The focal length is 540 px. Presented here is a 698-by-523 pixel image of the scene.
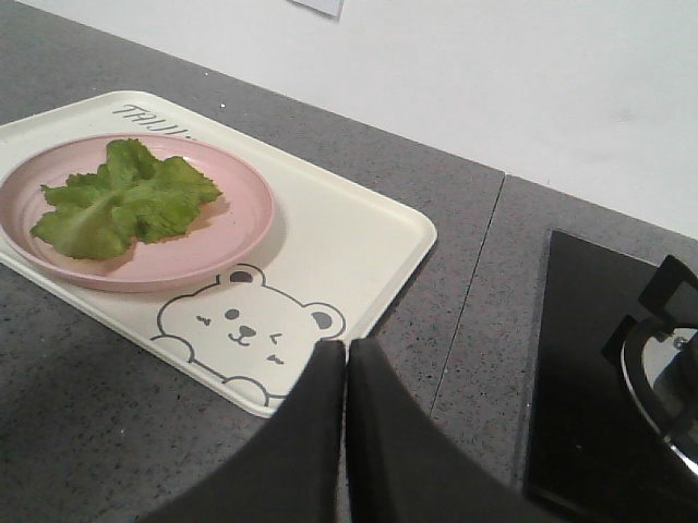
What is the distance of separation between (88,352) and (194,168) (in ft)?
0.669

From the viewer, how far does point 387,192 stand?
56.4cm

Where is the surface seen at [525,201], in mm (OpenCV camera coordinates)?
(201, -46, 613)

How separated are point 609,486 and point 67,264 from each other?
367 millimetres

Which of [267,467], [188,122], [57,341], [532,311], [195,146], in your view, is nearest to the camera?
[267,467]

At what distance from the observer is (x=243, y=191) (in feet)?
1.571

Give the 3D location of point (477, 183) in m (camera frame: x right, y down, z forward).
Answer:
(0.150, -0.067, 0.622)

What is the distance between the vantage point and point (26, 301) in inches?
13.75

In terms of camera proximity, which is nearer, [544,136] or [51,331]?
[51,331]

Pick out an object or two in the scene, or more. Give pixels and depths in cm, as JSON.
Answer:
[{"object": "leaf", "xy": [120, 203], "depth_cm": 41.1}]

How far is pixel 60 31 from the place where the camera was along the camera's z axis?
0.731 metres

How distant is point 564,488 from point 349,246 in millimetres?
240

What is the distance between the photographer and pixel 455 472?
69 millimetres

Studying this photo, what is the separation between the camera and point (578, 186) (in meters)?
0.641

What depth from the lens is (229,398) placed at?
1.048ft

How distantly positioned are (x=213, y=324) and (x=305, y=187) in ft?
0.673

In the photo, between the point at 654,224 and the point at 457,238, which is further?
the point at 654,224

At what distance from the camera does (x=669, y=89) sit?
1.827 ft
